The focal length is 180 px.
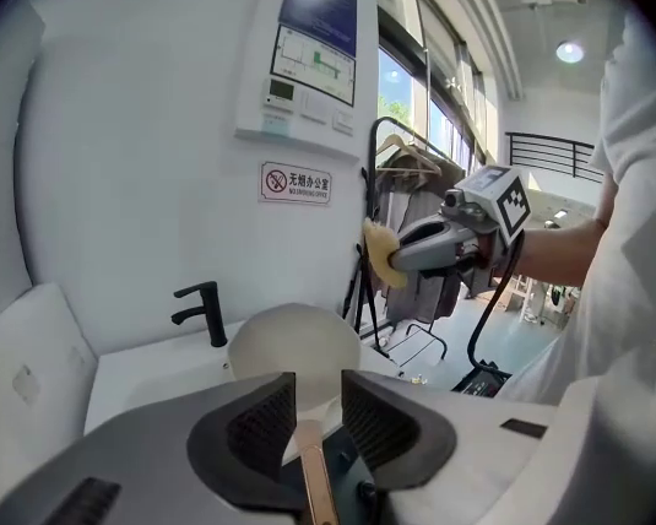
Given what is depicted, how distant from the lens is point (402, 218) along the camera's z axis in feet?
2.712

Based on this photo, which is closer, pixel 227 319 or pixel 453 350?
pixel 227 319

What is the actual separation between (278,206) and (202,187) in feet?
0.728

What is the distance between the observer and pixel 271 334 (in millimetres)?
472

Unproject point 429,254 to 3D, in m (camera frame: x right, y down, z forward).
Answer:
(0.114, -0.010, 0.195)

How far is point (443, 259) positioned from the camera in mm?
196

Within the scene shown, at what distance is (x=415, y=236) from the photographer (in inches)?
9.56

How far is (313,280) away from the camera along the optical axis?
678 millimetres

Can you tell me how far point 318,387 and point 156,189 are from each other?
621mm

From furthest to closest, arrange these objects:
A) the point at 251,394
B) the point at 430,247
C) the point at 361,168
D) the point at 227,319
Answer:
the point at 361,168
the point at 227,319
the point at 430,247
the point at 251,394

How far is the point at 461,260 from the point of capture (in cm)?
20.1

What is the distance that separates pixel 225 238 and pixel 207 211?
0.087 meters

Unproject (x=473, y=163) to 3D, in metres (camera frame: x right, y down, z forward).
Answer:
(2.249, -1.555, 2.301)

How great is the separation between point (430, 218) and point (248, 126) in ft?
1.537

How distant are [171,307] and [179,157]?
0.396 m

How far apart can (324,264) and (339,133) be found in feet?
1.504

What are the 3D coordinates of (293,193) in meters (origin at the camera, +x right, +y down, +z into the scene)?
(-0.106, -0.220, 0.562)

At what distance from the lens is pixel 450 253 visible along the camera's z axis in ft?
0.627

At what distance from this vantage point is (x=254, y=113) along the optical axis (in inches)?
15.27

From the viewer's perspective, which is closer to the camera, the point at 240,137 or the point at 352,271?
the point at 240,137

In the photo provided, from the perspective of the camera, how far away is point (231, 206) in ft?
1.510

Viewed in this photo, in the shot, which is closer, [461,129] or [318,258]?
[318,258]

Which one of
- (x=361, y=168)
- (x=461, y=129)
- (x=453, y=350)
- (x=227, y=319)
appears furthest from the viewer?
(x=461, y=129)
